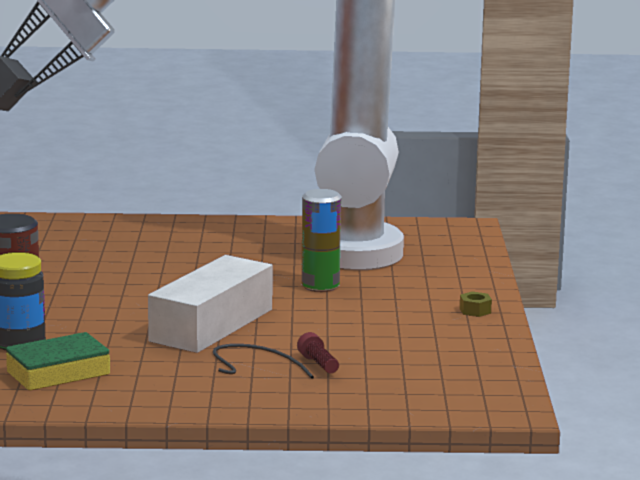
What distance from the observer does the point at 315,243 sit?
2.54 m

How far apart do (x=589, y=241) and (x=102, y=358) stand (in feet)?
9.09

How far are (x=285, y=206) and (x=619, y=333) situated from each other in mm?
1199

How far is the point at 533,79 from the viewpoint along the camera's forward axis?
4209 millimetres

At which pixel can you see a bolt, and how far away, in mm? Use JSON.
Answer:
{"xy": [317, 352], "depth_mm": 2293}

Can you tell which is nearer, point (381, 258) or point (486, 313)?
point (486, 313)

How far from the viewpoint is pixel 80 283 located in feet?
8.46

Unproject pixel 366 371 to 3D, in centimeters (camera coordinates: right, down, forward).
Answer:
(5.7, 16.1, 229.6)

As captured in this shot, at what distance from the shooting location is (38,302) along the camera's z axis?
7.645ft

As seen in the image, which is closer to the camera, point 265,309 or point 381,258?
point 265,309

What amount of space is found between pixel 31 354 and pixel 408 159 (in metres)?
2.24

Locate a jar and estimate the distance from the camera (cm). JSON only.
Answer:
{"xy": [21, 300], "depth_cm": 231.4}

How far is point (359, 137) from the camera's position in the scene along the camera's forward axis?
2592 mm

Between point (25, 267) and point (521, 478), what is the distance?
1.48 metres

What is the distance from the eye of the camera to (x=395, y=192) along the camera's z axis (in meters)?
4.42

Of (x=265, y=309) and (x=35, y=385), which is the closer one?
(x=35, y=385)

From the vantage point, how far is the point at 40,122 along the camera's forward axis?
5.90 metres

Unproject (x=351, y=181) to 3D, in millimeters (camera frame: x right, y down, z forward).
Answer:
(44, -82, 2613)

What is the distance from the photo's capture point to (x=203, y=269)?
2451 millimetres
